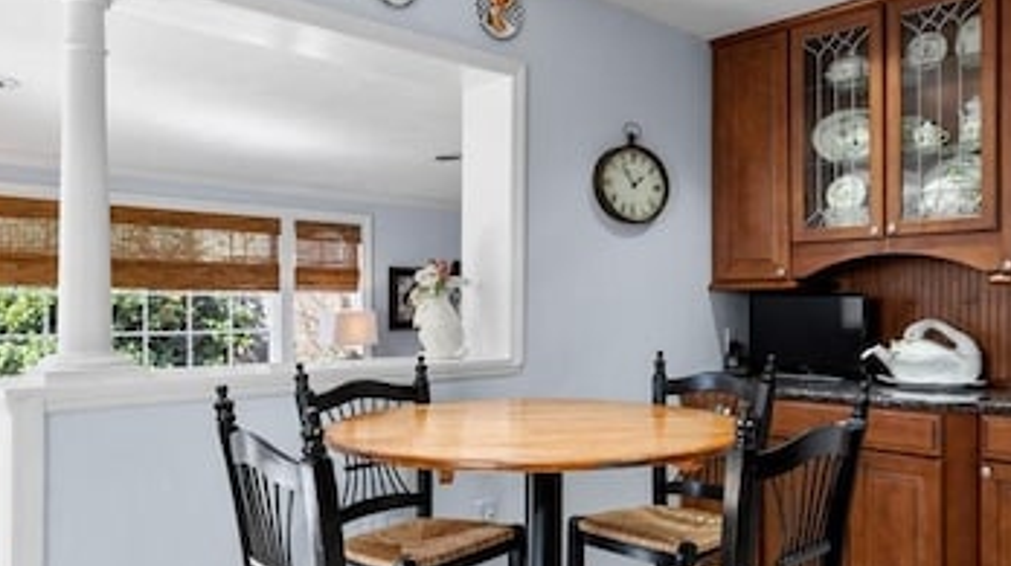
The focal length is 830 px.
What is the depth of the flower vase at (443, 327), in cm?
283.4
